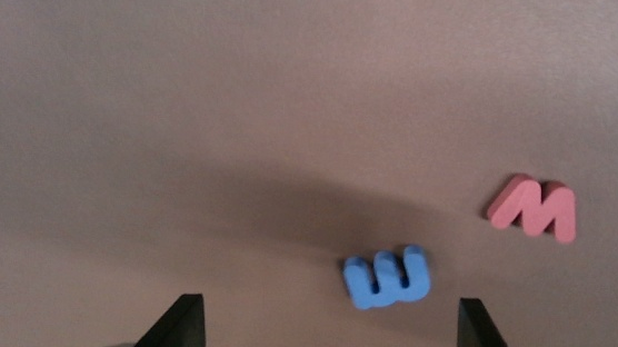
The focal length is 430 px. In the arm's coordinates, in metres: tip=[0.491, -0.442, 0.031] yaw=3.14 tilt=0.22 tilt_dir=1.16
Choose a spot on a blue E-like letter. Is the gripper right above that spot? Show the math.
Blue E-like letter: pixel (387, 278)
Where the gripper would land: (342, 272)
Error right in the image ~ 0.021 m
Error up in the image ~ -0.003 m
Image right, in the arm's axes = (cos(yaw), sin(yaw)) = (cos(3.14), sin(3.14)) = (-1.000, 0.002)
Image up, in the arm's axes = (-sin(yaw), cos(yaw)) = (-0.002, -1.000)
Move = error right * image right + error up * image up = 0.021 * (-1.000, 0.002) + (-0.003) * (-0.002, -1.000) = (-0.021, 0.003) m
Target = tip + move = (0.491, -0.442) + (-0.021, 0.003) = (0.470, -0.439) m
Length of the move = sqrt((-0.021)**2 + 0.003**2) = 0.021 m
Lined up (within 0.02 m)? 0.021 >= 0.02, so no
